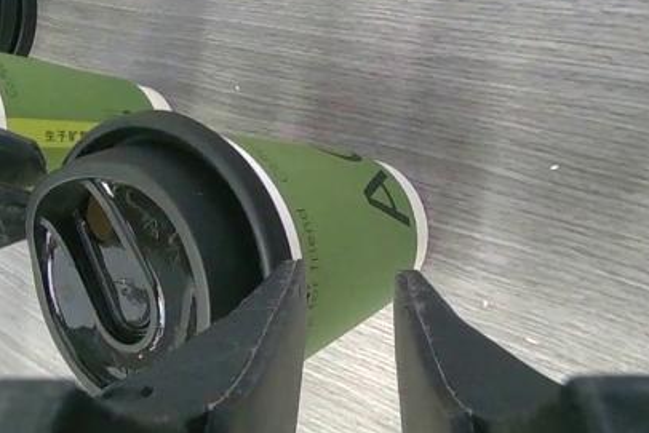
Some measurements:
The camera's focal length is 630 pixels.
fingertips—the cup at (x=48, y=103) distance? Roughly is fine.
7 in
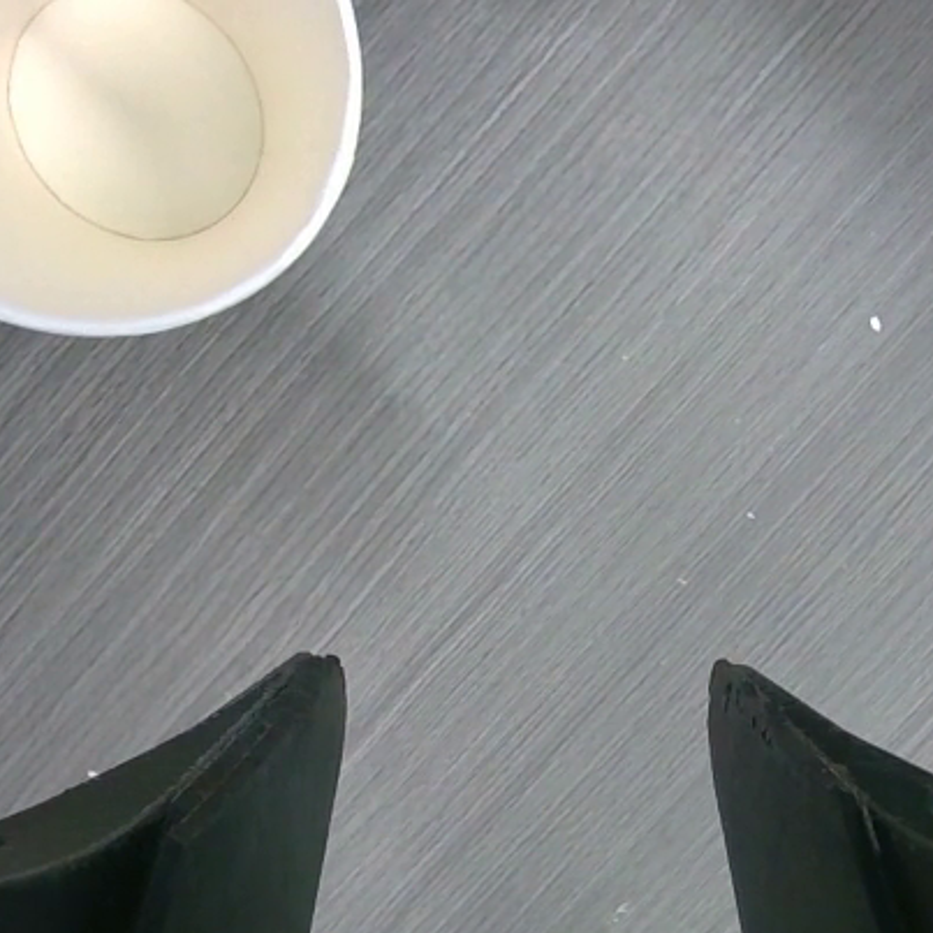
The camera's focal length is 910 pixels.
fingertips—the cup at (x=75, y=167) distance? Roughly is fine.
7 in
